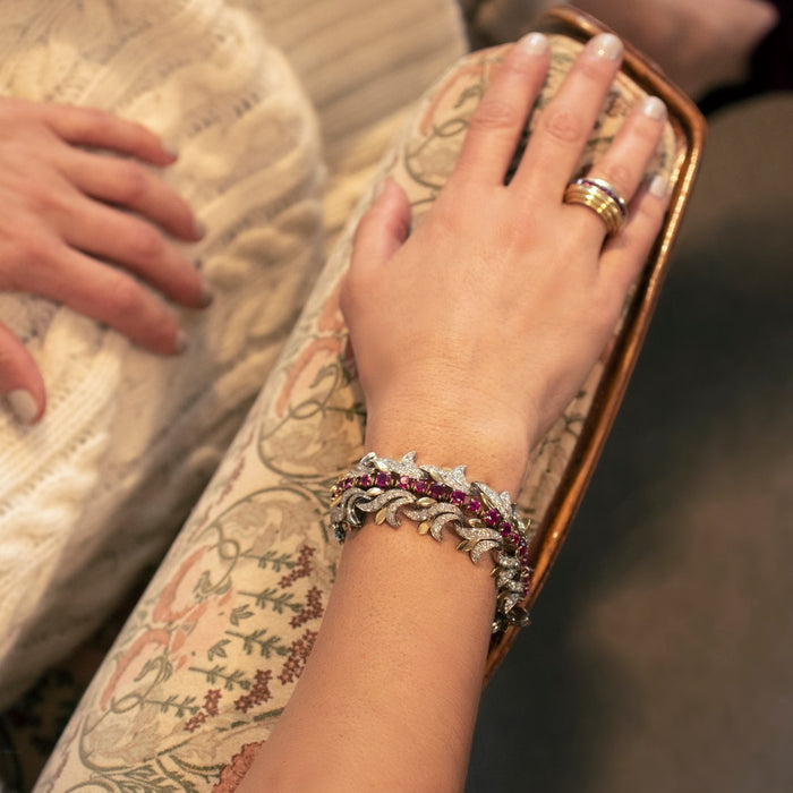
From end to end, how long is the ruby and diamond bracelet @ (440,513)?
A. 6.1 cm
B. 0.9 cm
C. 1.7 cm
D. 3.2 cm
A. 6.1 cm
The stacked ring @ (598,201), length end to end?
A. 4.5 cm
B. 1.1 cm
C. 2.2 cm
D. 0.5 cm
C. 2.2 cm
